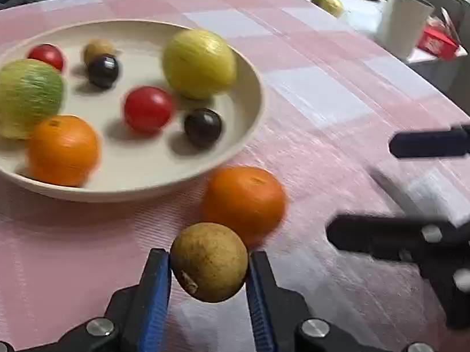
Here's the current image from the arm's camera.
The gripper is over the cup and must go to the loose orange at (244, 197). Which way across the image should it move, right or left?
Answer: Left
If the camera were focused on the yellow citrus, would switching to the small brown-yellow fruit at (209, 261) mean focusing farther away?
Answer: No
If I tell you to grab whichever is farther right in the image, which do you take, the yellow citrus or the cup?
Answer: The cup
